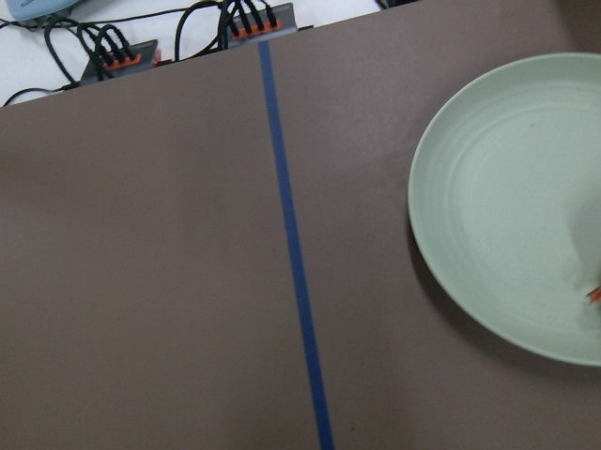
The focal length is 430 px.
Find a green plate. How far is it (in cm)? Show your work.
Location: (505, 175)
Endpoints: (504, 66), (504, 337)
Span in the image = 337 − 66 = 271 px
Actual span ≈ 19.9 cm
Depth = focal length × actual span / span in the image = 430 × 19.9 / 271 = 31.6 cm
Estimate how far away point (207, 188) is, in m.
0.377
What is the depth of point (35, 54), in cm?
58.8
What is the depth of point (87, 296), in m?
0.374
